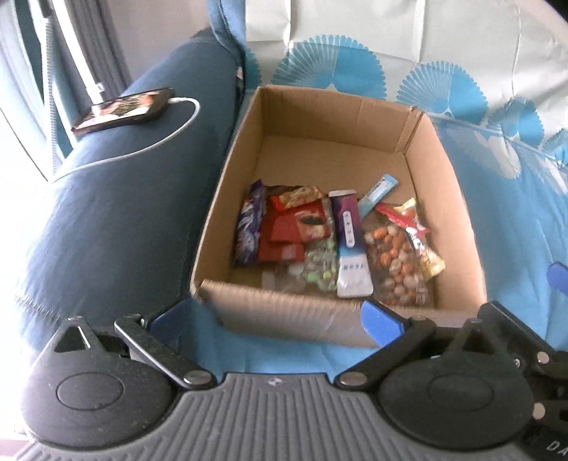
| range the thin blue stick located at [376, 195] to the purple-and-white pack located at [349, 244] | 4.7 in. |
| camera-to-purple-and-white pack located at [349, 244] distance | 12.3 in. |
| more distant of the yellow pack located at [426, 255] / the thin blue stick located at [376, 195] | The thin blue stick. |
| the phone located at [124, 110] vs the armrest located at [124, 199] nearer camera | The armrest. |
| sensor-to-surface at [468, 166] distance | 18.3 in. |
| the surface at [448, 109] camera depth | 19.8 in. |
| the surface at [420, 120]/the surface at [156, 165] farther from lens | The surface at [420, 120]. |
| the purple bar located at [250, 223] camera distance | 13.0 in. |
